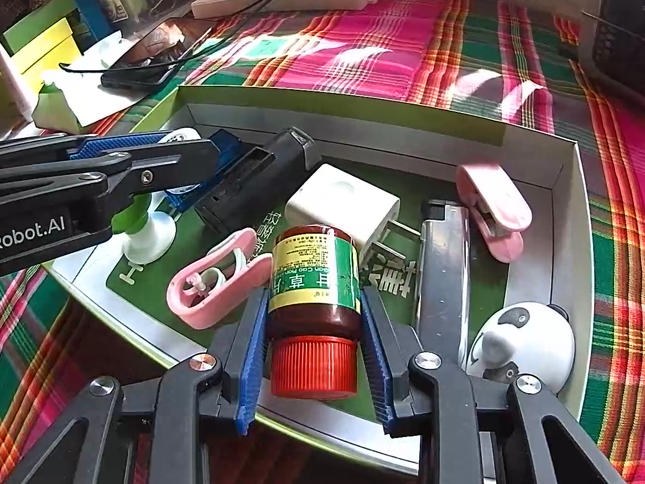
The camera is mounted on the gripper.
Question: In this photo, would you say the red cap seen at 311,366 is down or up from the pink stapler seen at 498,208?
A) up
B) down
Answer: B

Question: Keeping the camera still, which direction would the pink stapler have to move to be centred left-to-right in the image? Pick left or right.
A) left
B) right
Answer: A

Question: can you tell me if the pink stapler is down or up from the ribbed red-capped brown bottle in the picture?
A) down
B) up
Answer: B

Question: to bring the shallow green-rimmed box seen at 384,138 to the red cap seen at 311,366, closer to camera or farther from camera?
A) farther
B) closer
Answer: B

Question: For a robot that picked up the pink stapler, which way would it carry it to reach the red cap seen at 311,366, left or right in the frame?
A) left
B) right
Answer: A

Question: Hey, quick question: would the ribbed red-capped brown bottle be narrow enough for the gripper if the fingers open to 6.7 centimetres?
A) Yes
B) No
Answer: A

